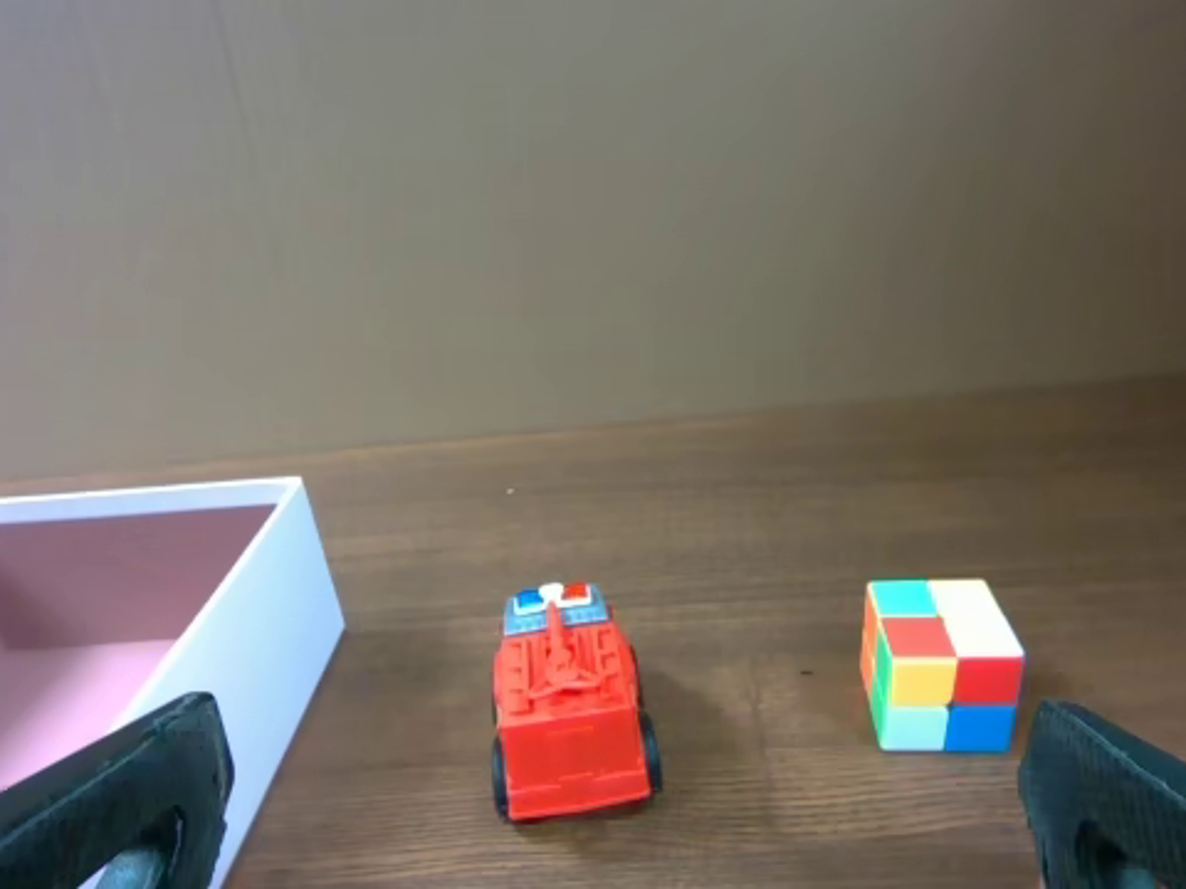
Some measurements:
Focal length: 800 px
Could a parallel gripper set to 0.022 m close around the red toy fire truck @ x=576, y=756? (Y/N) N
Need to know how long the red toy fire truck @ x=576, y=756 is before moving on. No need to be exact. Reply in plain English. 0.08 m.
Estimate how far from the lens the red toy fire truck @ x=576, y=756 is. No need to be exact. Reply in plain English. I'd say 0.27 m.
